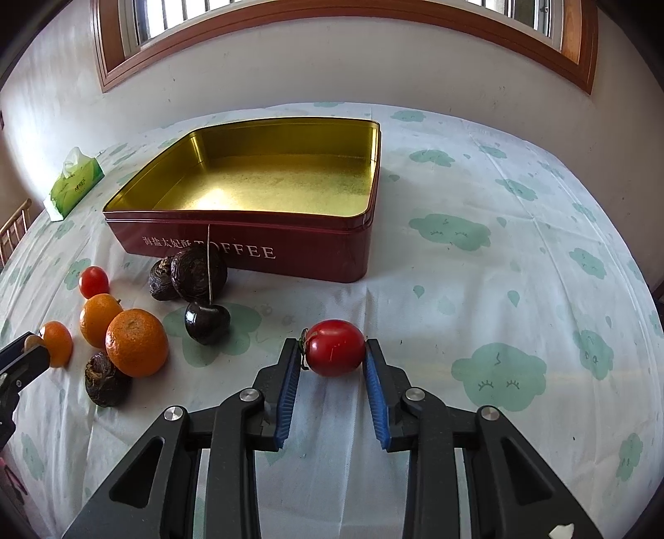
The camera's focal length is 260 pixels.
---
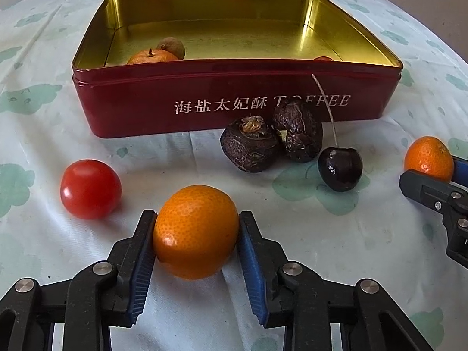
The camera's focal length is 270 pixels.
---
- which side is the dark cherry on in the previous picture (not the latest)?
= left
